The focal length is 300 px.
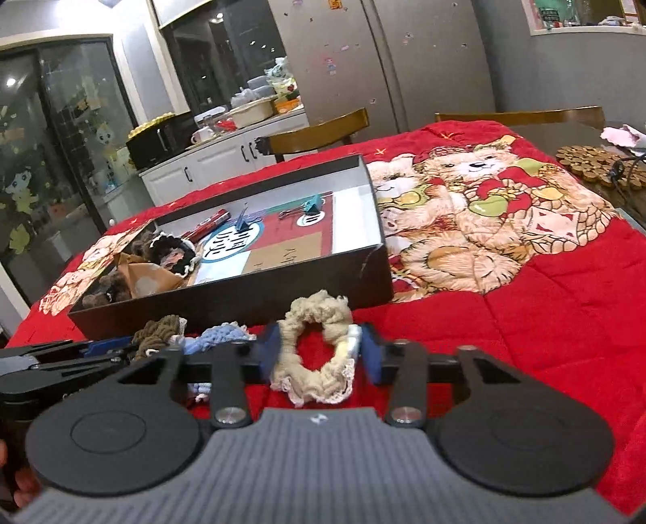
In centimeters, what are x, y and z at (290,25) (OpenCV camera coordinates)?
(-13.1, -103.5, 105.2)

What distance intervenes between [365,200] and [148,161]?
211.8 cm

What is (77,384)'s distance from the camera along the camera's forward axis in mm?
110

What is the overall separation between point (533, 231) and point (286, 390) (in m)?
0.207

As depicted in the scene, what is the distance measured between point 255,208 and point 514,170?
12.47 inches

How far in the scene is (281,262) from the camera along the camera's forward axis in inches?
10.07

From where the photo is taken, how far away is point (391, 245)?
0.240 metres

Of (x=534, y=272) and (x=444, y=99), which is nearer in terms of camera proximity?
(x=534, y=272)

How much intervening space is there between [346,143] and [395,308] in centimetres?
103.3

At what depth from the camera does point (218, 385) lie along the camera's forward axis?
6.7cm

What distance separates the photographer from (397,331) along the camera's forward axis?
0.534ft

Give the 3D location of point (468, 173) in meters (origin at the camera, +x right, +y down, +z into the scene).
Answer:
(0.171, -0.095, 0.306)

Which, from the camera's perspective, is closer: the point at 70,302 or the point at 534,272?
the point at 534,272

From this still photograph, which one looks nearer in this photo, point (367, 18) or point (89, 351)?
point (89, 351)

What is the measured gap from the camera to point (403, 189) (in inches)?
12.69

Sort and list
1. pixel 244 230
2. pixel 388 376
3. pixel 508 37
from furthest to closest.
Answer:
pixel 508 37, pixel 244 230, pixel 388 376

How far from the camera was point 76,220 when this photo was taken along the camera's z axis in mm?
1461

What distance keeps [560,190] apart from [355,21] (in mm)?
1260

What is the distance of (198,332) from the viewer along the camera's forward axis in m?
0.212

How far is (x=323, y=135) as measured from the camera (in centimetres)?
107.9

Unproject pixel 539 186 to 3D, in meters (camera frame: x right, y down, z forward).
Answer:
(0.215, -0.068, 0.231)

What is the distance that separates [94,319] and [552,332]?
0.356m

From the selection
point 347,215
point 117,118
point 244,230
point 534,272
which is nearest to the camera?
point 534,272
